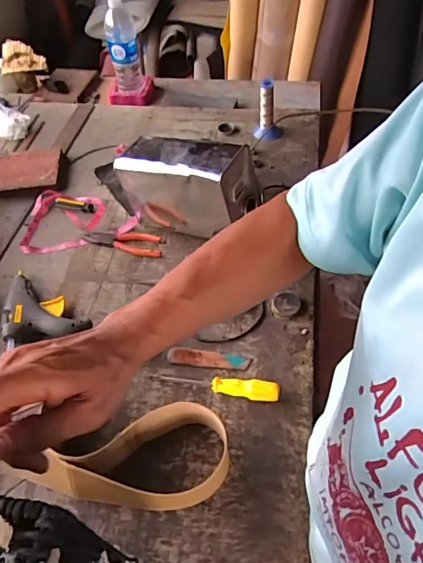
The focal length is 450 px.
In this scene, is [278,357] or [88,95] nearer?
[278,357]

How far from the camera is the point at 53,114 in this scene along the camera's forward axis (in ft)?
4.187

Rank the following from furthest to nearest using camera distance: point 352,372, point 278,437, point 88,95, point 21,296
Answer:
point 88,95, point 21,296, point 278,437, point 352,372

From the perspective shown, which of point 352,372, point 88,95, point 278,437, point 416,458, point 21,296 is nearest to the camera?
point 416,458

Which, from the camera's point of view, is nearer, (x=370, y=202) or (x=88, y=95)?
(x=370, y=202)

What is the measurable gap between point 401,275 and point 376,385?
0.084 meters

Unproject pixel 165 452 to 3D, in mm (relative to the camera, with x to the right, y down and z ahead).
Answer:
(-66, 244, 651)

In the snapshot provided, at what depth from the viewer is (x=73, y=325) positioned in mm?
765

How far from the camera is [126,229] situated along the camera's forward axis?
949 millimetres

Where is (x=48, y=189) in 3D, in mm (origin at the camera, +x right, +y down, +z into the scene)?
(-373, -209, 1031)

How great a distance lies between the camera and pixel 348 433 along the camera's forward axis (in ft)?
1.221

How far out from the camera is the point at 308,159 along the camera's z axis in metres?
1.058

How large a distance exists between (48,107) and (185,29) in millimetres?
1056

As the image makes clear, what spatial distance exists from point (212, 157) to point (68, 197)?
40.0cm

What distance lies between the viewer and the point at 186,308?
36.2 cm

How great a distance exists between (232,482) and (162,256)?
17.64 inches

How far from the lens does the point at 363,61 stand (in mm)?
1601

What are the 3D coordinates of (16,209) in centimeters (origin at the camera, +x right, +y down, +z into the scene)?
(-44.0, -16.3, 101.4)

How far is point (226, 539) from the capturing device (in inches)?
22.62

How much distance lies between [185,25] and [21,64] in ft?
3.276

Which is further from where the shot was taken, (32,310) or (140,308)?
(32,310)

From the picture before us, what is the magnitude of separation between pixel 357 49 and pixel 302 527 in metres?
1.554

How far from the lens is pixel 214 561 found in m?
0.560
